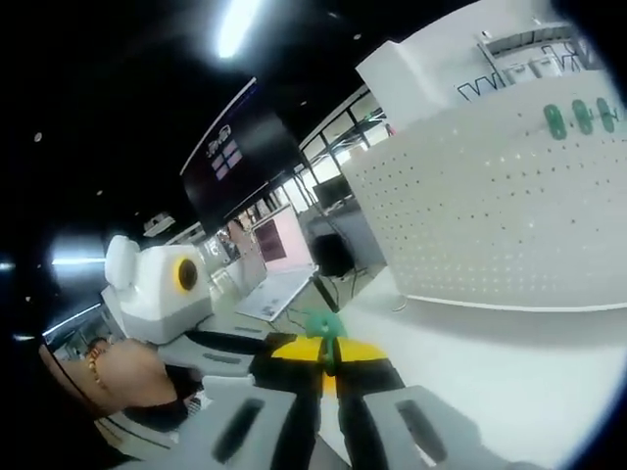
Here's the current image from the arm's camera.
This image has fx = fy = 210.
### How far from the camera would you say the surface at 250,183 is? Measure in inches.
24 inches

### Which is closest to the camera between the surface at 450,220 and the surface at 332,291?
the surface at 450,220

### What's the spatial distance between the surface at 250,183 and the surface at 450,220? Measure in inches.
23 inches

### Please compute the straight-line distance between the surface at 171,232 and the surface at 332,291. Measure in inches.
199 inches

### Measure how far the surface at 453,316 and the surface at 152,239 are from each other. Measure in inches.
241 inches

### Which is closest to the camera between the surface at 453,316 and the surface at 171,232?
the surface at 453,316

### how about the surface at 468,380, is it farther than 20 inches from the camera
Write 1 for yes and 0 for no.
0

